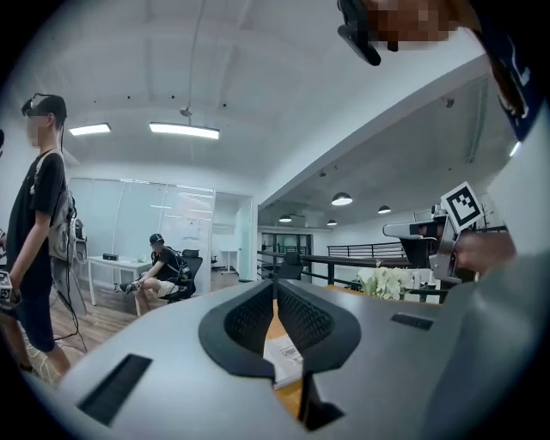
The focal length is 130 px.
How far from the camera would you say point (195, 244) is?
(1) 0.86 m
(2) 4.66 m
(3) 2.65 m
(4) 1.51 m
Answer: 3
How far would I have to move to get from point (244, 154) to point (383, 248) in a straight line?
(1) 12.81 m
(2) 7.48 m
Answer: 2
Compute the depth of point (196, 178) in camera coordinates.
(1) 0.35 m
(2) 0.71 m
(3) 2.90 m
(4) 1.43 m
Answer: 3
